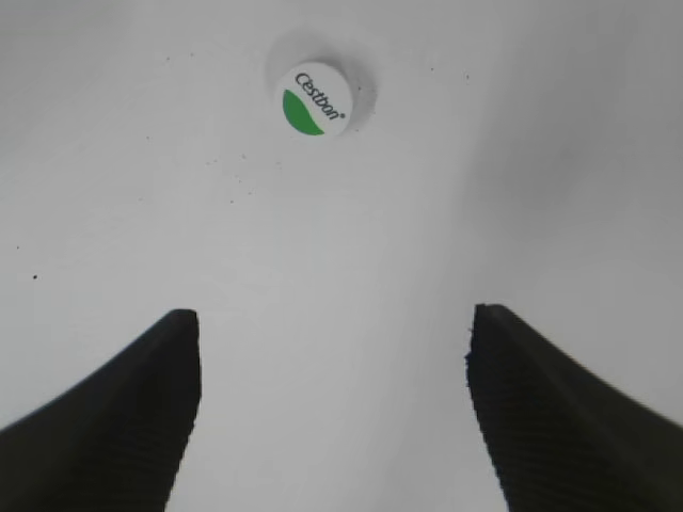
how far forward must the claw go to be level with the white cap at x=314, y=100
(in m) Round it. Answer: Approx. 0.10m.
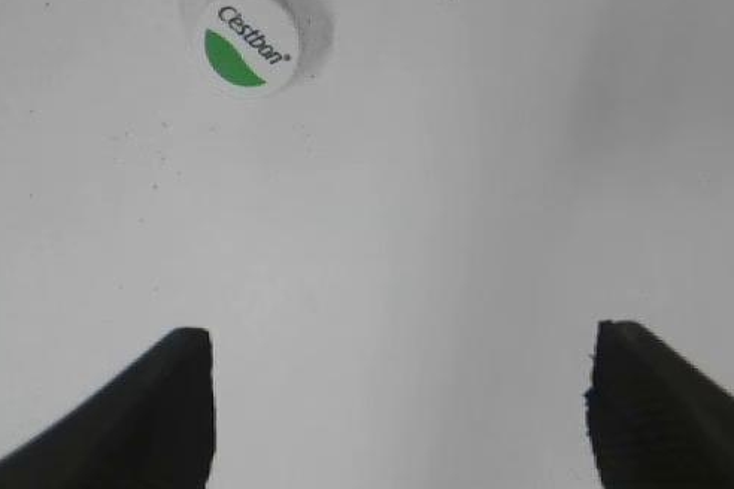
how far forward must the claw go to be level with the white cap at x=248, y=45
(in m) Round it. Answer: Approx. 0.11m.
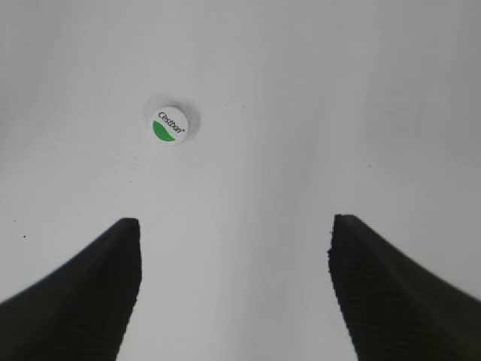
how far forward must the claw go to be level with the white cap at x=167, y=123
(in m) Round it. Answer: Approx. 0.17m.
